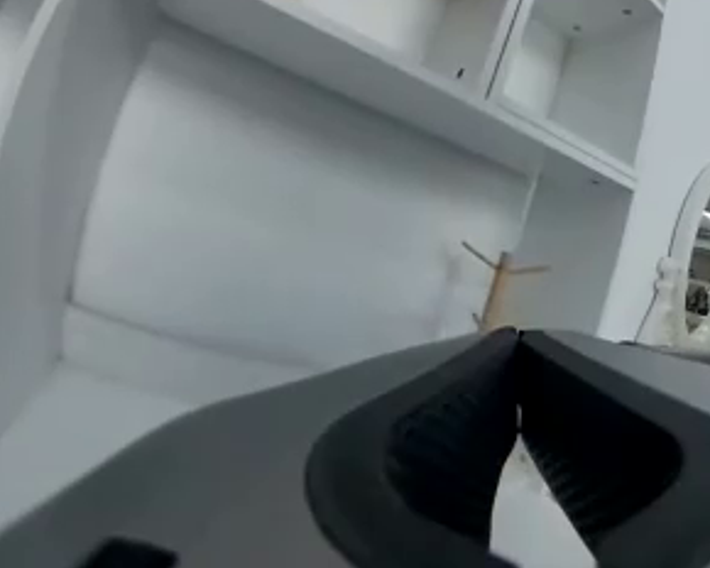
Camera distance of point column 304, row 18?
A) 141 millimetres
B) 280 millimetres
B

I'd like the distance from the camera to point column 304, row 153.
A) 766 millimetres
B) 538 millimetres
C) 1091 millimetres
B

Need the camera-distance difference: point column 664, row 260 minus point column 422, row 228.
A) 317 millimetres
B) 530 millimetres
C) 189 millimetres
C

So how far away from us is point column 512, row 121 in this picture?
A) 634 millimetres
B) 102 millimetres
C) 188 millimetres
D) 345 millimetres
D

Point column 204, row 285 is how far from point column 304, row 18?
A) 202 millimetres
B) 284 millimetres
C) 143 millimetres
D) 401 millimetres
D

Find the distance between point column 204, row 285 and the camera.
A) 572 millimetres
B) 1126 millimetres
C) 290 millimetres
A

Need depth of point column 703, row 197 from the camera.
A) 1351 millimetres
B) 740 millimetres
B

